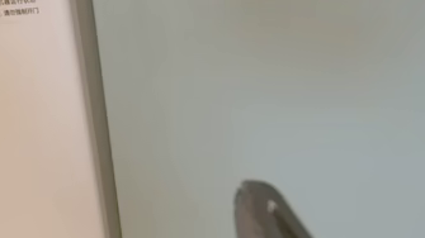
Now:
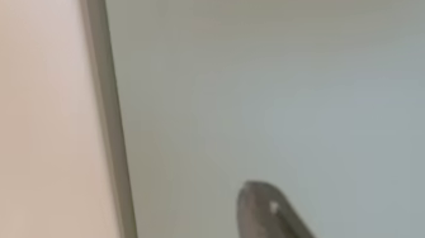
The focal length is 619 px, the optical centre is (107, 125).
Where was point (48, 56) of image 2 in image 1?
[50, 107]
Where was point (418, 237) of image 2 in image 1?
out of view
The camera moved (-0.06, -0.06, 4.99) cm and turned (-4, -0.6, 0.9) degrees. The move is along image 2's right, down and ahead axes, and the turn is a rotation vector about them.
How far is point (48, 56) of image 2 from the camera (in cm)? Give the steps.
Match in image 1: (50, 107)
Lens distortion: small
With the camera's turn undone = (50, 107) rotated by (4, 0.6, -0.9) degrees = (56, 64)
Parallax in x = 56 - 48 = 8 px, too small to triangulate
Depth ~ 32.8 cm
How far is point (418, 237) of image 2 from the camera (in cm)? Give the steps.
Match in image 1: out of view, so can't triangulate
Depth ~ 35.2 cm
